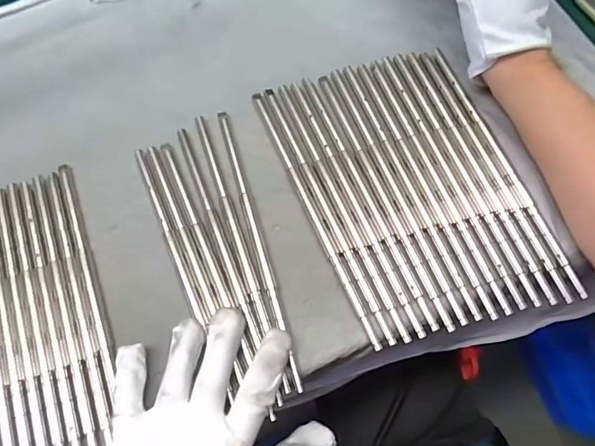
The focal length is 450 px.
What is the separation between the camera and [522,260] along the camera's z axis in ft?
0.982

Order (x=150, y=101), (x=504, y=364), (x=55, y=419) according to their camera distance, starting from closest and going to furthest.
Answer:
(x=55, y=419) < (x=150, y=101) < (x=504, y=364)

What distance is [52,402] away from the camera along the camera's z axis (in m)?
0.304

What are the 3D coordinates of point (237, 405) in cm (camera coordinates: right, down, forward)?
(-3.6, 11.0, 27.6)

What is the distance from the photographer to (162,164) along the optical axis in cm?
34.9

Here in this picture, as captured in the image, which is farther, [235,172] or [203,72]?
[203,72]

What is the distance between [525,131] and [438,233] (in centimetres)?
9.5

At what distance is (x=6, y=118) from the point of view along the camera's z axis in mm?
380

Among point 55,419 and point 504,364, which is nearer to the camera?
point 55,419

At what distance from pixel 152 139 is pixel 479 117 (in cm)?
25.0

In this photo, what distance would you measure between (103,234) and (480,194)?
27.3 cm

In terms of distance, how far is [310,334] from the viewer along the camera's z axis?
306mm

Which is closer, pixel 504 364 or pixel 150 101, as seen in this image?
pixel 150 101

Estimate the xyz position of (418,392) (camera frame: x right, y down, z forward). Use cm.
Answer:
(12.5, 17.5, 46.1)

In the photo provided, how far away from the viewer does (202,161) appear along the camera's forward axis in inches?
13.66

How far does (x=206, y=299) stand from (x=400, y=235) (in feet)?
0.462

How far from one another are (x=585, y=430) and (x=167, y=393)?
85.2cm

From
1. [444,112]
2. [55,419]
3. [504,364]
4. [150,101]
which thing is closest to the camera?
[55,419]

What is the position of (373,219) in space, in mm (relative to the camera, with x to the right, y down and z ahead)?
(54, -2, 319)

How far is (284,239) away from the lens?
328 mm

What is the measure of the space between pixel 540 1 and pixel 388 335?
23.4cm

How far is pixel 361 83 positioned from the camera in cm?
35.3

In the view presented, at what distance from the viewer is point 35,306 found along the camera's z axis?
32.5cm
